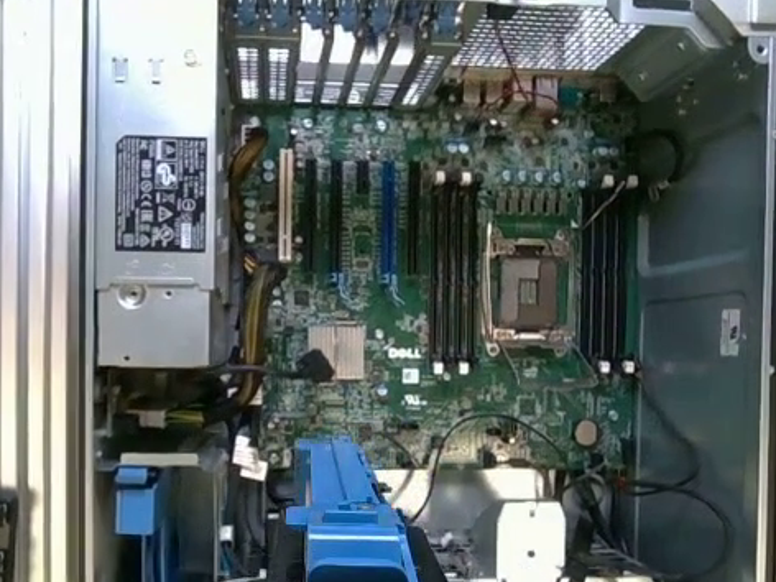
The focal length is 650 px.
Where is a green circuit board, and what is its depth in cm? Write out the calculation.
Pixel: (359, 300)
Edge pixels: (438, 109), (438, 443)
Apparent size = 443 − 109 = 334 px
Physical size ≈ 26.9 cm
Distance = focal length × physical size ÷ apparent size = 650 × 26.9 ÷ 334 = 52.4 cm
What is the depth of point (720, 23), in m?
0.382
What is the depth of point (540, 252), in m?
0.524
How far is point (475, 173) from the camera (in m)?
0.512
